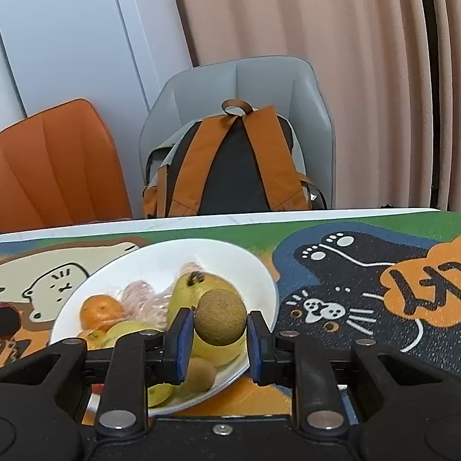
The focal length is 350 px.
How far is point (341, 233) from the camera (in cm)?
39.2
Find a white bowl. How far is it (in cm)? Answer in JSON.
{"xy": [158, 263], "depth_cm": 36.8}
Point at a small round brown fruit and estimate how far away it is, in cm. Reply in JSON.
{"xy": [221, 312], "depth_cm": 13.4}
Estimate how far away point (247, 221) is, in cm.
45.7
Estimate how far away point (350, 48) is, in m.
1.198
